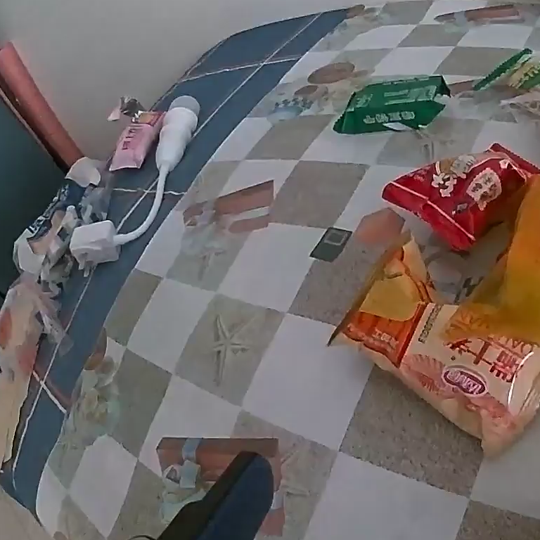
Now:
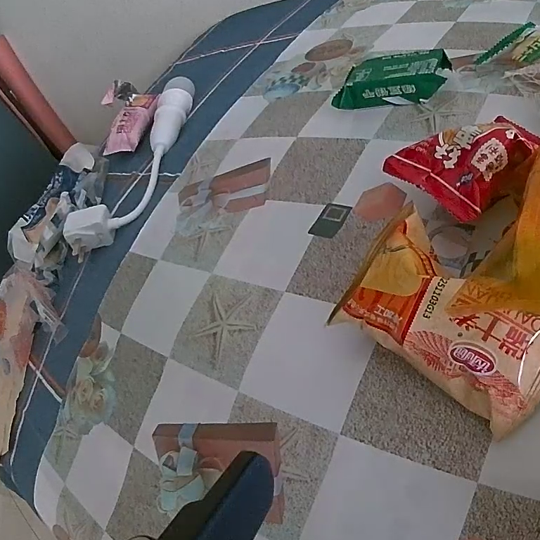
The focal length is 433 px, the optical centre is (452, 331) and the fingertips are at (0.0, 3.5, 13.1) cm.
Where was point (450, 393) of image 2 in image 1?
[443, 413]
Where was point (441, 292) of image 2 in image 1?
[436, 317]
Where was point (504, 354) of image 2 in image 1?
[495, 376]
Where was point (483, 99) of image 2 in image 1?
[480, 126]
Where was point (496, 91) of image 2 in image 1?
[493, 117]
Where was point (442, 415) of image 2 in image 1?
[436, 434]
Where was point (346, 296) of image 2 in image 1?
[346, 319]
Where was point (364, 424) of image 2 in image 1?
[362, 442]
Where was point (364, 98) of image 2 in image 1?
[365, 123]
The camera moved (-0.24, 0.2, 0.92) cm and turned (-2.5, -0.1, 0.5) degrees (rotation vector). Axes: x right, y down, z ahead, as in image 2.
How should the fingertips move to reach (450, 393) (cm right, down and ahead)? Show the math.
In image 1: (443, 413)
Lens distortion: small
With the camera's turn undone = (443, 413) rotated by (2.5, 0.1, -0.5) degrees = (444, 394)
Parallax in x = 444 − 450 = -6 px, too small to triangulate
Estimated depth ≈ 17.9 cm
Right of the camera = (x − centre x) × depth / focal length = (450 − 452) × 17.9 / 433 = -0.1 cm
Down from the camera = (y − centre y) × depth / focal length = (393 − 331) × 17.9 / 433 = 2.6 cm
From the fingertips = (right, down, depth) − fingertips = (-0.1, 2.6, 17.9) − (0.0, 3.5, 13.1) = (-0.1, -0.9, 4.8) cm
Is that point where the fingertips would close? no
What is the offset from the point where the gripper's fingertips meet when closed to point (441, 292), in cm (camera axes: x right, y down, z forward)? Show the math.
In image 1: (436, 317)
Lens distortion: small
With the camera's turn undone = (436, 317) rotated by (2.5, 0.1, -0.5) degrees = (437, 298)
Parallax in y = 298 − 292 = 6 px, too small to triangulate
Estimated depth ≈ 16.4 cm
Right of the camera = (x − centre x) × depth / focal length = (441 − 452) × 16.4 / 433 = -0.4 cm
Down from the camera = (y − centre y) × depth / focal length = (292 − 331) × 16.4 / 433 = -1.5 cm
From the fingertips = (right, down, depth) − fingertips = (-0.4, -1.5, 16.4) − (0.0, 3.5, 13.1) = (-0.4, -5.0, 3.3) cm
Is that point where the fingertips would close? no
